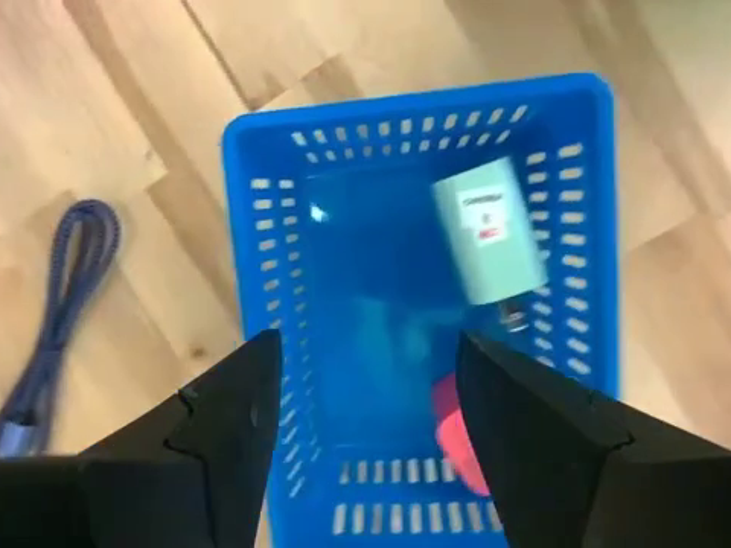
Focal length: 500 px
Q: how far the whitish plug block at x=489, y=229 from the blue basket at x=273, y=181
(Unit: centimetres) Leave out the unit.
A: 7.5
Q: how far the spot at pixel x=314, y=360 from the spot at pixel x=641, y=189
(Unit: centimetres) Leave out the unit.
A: 14.6
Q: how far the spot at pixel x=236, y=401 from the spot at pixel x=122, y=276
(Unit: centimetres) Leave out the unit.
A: 17.1
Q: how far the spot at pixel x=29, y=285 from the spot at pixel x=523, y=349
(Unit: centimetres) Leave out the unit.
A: 22.1
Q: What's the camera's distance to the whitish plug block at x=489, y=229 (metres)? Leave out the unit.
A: 0.160
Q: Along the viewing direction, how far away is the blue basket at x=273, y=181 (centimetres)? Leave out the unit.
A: 17.4
